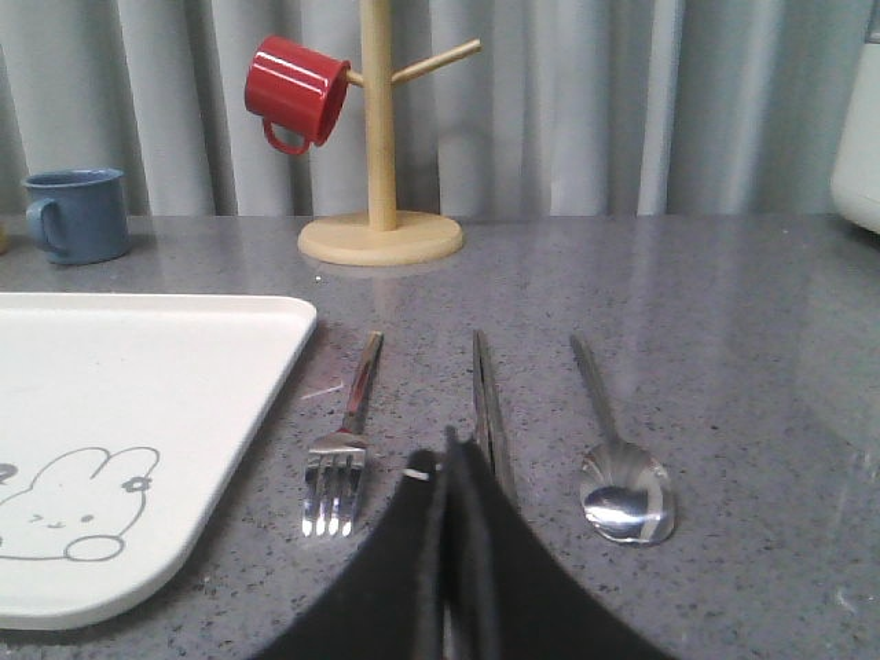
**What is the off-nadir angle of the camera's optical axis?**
66 deg

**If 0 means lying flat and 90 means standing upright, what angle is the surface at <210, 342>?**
0 deg

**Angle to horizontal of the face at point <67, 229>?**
88 deg

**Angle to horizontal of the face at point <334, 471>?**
18 deg

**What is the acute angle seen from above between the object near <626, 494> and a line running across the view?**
82 deg

